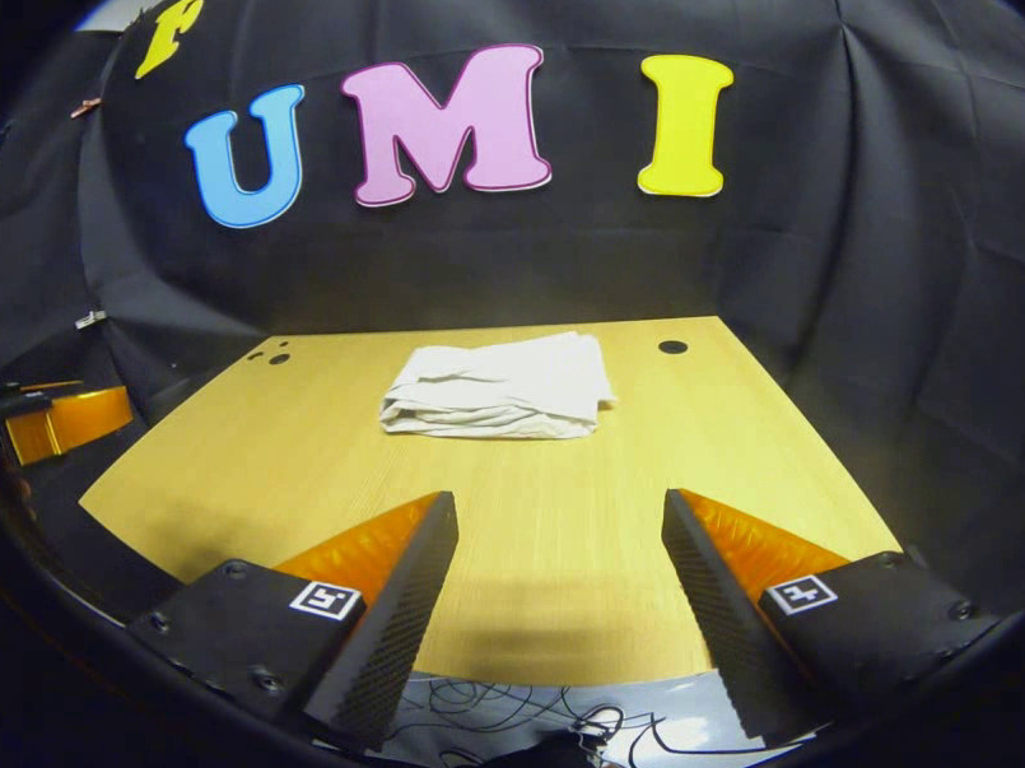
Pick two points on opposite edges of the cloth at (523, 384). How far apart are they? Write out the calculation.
Real size ≈ 32.1 cm
Opposite edges: (392, 384), (609, 384)
Size in the image = 609 - 392 = 217 px
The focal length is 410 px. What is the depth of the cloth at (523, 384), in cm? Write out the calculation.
Distance from the camera = focal length * real size / size in the image = 410 * 32.1 / 217 = 60.6 cm
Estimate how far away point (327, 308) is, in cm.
80.3
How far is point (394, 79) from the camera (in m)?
0.539
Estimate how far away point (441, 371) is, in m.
0.598
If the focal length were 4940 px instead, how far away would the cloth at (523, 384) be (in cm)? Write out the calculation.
Distance from the camera = focal length * real size / size in the image = 4940 * 32.1 / 217 = 730.8 cm
